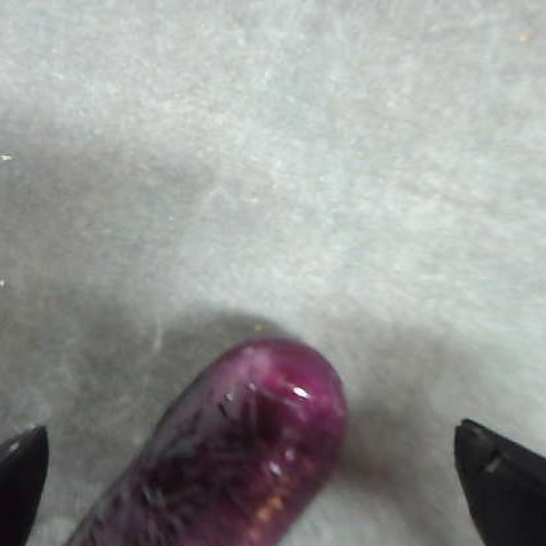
Prompt: Give me the depth of the eggplant @ (217, 520). No need to be exact.
Response: 6 inches.

Prompt: In the picture from the camera on the wrist, what's the up/down difference between the eggplant @ (217, 520) and the gripper's direction line? No need to be exact.
Response: Down: 1 inch.

